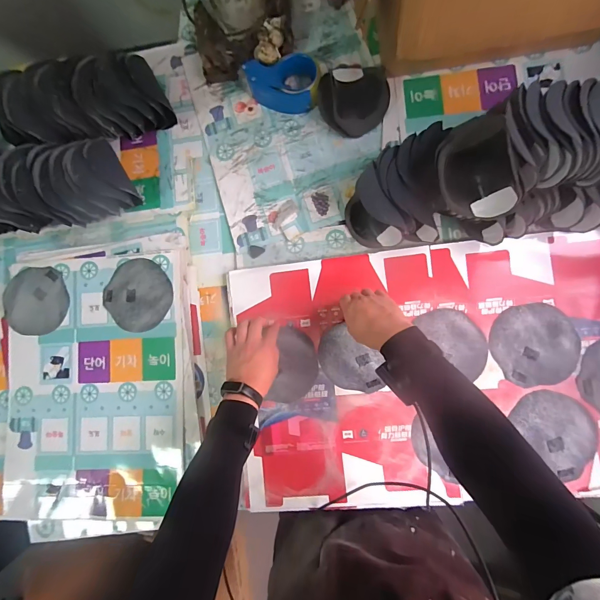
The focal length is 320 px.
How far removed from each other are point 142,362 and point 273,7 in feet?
2.615

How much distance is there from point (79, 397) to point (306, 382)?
487 millimetres

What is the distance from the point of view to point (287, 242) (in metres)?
0.662

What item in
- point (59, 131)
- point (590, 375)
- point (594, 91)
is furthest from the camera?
point (59, 131)

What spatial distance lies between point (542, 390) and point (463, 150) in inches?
17.58

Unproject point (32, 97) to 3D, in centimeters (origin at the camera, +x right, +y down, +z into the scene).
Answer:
(-55.0, -41.8, 66.8)

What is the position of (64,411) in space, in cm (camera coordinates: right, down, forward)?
(-50.3, 23.9, 69.3)

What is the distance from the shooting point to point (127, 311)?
684mm

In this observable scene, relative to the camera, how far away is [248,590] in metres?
1.172

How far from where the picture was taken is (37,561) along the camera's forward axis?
35.41 inches

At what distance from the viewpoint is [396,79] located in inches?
26.83

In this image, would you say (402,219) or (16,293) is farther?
(16,293)

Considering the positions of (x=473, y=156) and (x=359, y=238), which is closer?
(x=473, y=156)

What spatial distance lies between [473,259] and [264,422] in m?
0.502

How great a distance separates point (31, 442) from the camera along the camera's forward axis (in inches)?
27.59

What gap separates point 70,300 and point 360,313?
63.0cm

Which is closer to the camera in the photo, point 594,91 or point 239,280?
point 594,91

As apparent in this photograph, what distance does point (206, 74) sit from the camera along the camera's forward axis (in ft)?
2.349

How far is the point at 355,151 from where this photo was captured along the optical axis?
67.2 cm

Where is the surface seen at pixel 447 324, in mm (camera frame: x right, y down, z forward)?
(279, 47, 614)

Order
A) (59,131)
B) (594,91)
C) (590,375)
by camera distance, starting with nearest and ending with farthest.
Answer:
(594,91), (590,375), (59,131)

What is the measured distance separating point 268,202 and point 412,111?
352mm

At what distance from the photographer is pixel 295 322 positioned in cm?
64.4
